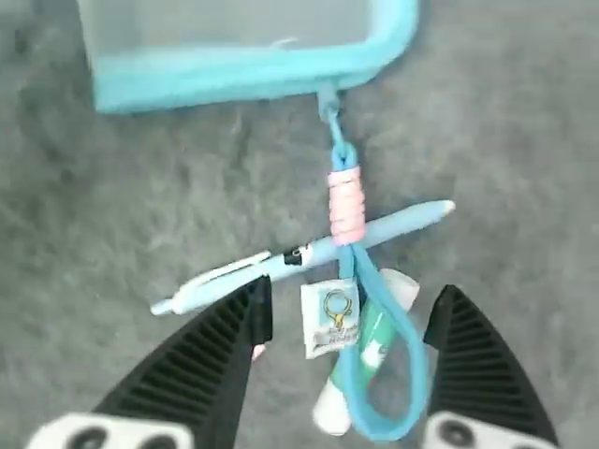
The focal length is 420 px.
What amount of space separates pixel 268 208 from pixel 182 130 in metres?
0.050

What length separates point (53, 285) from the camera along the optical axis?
7.64 inches

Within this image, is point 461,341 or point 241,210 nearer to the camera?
point 461,341

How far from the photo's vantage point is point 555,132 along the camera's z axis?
0.197 meters

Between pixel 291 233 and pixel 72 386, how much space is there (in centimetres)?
13.1

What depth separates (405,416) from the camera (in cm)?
22.0

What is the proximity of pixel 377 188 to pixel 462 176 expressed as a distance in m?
0.040

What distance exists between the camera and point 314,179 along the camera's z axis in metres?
0.192

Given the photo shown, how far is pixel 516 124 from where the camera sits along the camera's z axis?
7.67 inches

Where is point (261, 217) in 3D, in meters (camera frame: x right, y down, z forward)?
(-0.021, -0.003, 0.194)

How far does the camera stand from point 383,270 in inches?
7.98

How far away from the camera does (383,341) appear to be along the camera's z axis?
7.71 inches

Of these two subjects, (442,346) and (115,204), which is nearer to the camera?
(442,346)

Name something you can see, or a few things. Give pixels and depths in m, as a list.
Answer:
- green-and-white stick [365, 366]: 0.197 m
- tag [332, 319]: 0.186 m
- pink bead [346, 207]: 0.178 m
- light blue pen [309, 253]: 0.195 m

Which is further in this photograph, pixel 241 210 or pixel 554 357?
pixel 554 357

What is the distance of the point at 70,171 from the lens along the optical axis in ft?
0.603

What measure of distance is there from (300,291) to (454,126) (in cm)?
10.5

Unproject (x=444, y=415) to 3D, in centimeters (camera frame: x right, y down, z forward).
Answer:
(2.5, 3.5, 7.8)
